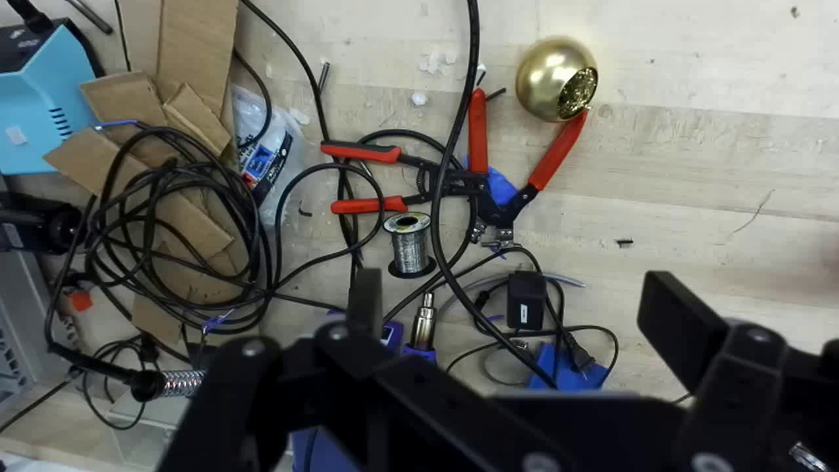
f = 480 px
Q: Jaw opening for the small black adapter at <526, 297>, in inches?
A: roughly 1.6in
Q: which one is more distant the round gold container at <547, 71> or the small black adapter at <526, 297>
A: Looks like the small black adapter.
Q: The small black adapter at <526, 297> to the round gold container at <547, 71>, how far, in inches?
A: 8.7in or so.
